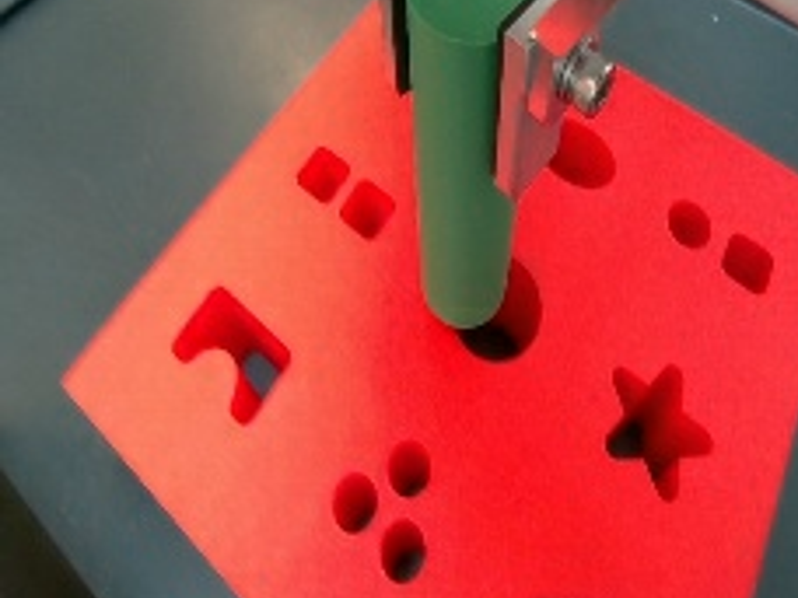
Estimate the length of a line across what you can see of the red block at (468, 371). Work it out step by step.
Actual size: about 24.7 cm
Edge pixels: (136, 289), (788, 451)
Size in the image = sqrt((788 - 136)^2 + (451 - 289)^2) = 672 px
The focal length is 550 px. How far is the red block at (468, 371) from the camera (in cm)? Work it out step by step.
Distance from the camera = focal length * actual size / size in the image = 550 * 24.7 / 672 = 20.2 cm
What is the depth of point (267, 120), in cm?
31.4
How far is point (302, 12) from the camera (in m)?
0.350
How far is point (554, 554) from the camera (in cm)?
17.6
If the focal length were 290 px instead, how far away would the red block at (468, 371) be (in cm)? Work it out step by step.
Distance from the camera = focal length * actual size / size in the image = 290 * 24.7 / 672 = 10.7 cm
